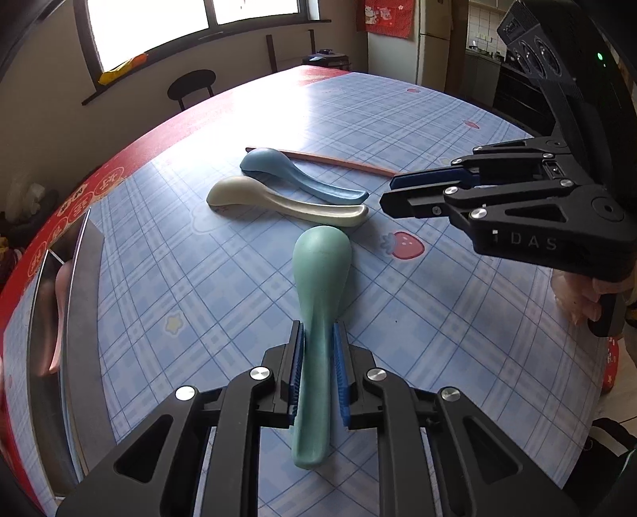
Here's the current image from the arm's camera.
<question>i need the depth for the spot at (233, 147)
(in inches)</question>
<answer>10.3</answer>
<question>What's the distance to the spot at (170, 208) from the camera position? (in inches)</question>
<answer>8.3</answer>
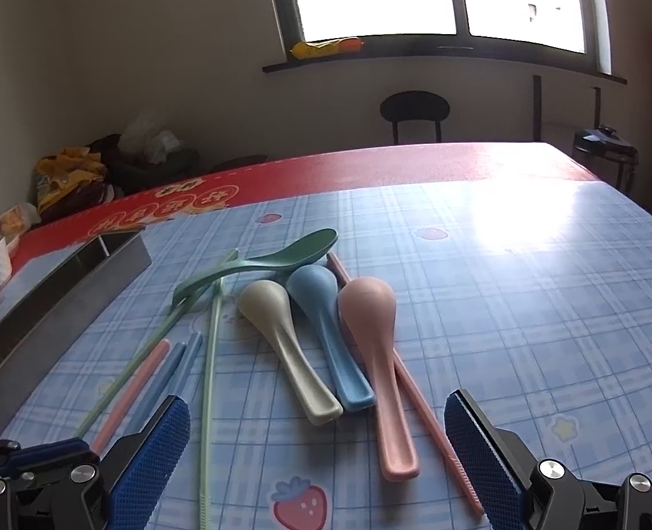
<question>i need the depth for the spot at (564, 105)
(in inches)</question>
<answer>43.6</answer>
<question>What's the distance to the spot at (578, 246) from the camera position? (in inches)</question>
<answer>10.3</answer>
